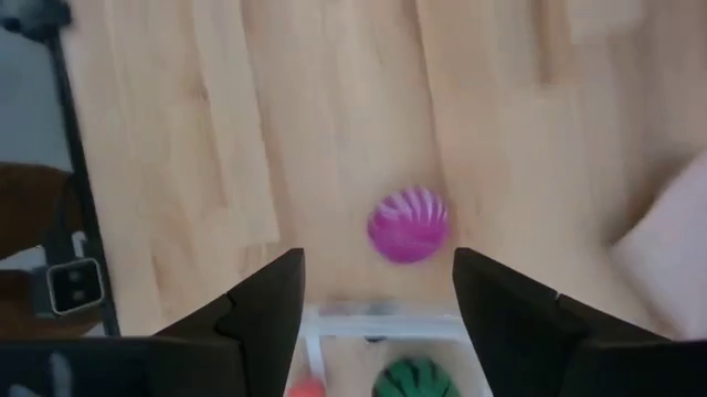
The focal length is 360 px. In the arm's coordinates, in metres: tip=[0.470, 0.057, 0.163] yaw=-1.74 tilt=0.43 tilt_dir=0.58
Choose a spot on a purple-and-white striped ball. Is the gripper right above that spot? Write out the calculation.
Purple-and-white striped ball: pixel (409, 221)
Going straight down, the gripper lands at: (425, 222)
Offset right in the picture: about -0.009 m
Offset up in the picture: about 0.001 m
Picture right, in the arm's axes = (cos(yaw), sin(yaw)) = (cos(-1.74), sin(-1.74)) = (-0.168, -0.986)
Picture up, in the arm's axes = (-sin(yaw), cos(yaw)) = (0.986, -0.168)
Move = offset right * picture right + offset up * picture up = -0.009 * (-0.168, -0.986) + 0.001 * (0.986, -0.168) = (0.002, 0.009) m
Target = tip + move = (0.470, 0.057) + (0.002, 0.009) = (0.472, 0.066) m
Distance to move = sqrt(0.002^2 + 0.009^2) = 0.009 m
Lined up (within 0.02 m)? 0.009 < 0.02, so yes
